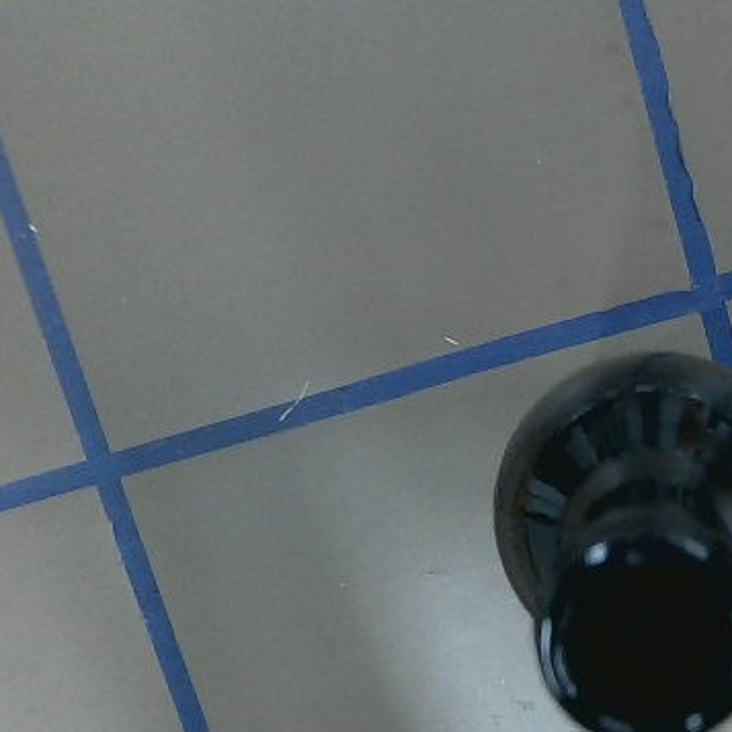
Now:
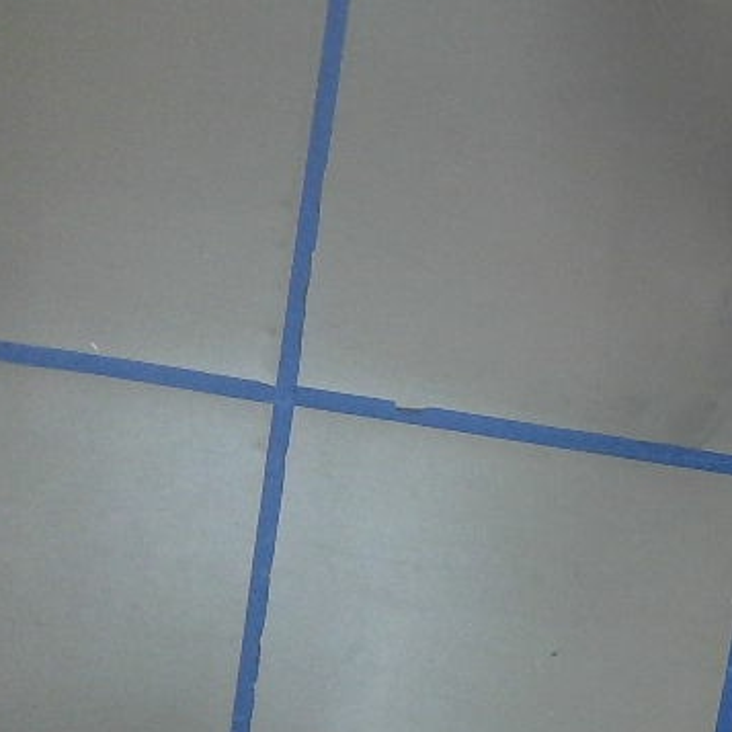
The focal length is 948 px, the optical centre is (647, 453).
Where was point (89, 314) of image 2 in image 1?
[428, 306]
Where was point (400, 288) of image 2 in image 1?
out of view
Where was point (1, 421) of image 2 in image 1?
[378, 486]
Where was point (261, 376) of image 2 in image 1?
[670, 284]
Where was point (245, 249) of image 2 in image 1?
[583, 133]
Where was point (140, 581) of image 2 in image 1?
hidden
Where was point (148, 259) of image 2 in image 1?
[470, 203]
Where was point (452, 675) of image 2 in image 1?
out of view
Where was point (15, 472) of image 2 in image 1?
[422, 540]
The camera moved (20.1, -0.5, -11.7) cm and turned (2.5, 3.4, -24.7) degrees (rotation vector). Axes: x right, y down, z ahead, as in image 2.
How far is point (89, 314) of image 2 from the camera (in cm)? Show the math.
In image 1: (428, 306)
Lens distortion: small
Without the rotation = (428, 306) rotated by (-2.5, -3.4, 24.7) degrees = (445, 255)
Disparity in x = 445 - 89 = 356 px
Pixels from centre = 445 - 647 = -202 px
Depth = (focal length × move right - pixels from centre × move ahead) / disparity = (948 × 20.1 - (-202) × (-11.7)) / 356 = (19054.8 - 2363.4) / 356 = 16691.4 / 356 = 46.9 cm
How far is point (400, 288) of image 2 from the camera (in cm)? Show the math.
In image 1: out of view, so can't triangulate
Depth by eye ≈ 46.5 cm
